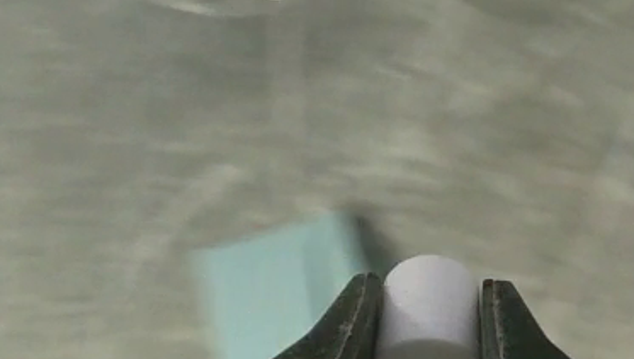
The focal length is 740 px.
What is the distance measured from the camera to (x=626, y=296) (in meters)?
0.287

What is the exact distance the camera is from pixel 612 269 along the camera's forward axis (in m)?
0.291

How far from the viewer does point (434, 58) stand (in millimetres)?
349

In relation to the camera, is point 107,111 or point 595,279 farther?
point 107,111

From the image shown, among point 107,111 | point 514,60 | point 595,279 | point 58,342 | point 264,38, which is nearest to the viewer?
point 595,279

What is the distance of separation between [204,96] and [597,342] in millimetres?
271

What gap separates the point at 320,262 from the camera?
1.307 ft

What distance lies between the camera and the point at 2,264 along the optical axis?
2.025 feet

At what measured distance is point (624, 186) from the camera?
11.30 inches

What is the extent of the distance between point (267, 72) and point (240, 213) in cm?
8.2

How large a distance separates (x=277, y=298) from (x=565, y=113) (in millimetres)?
196

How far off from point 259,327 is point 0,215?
0.281 metres

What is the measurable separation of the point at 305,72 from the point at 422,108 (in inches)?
3.07

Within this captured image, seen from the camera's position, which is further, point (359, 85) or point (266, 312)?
point (266, 312)

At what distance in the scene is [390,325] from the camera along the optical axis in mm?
111

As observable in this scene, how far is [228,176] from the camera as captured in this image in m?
0.446

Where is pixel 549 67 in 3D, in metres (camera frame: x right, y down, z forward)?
(0.101, -0.049, 0.309)

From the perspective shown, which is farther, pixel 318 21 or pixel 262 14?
pixel 262 14

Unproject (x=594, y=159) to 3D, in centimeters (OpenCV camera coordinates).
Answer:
(11.6, -0.9, 29.6)

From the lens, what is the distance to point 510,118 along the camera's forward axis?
0.322 metres

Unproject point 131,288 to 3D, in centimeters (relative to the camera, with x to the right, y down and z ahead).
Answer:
(-11.7, 7.1, 51.0)

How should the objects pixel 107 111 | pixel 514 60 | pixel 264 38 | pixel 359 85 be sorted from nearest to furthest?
pixel 514 60
pixel 359 85
pixel 264 38
pixel 107 111

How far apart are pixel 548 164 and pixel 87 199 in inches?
13.42
